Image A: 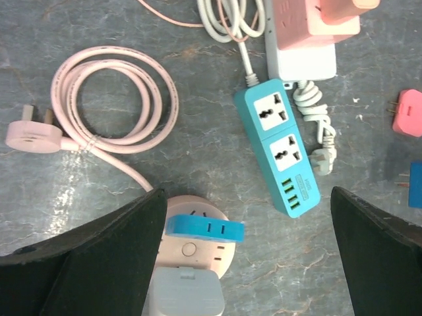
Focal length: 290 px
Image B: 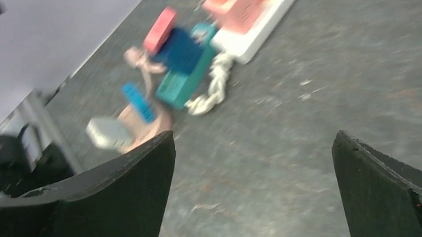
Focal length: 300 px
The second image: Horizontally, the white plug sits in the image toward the left.
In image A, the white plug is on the left.
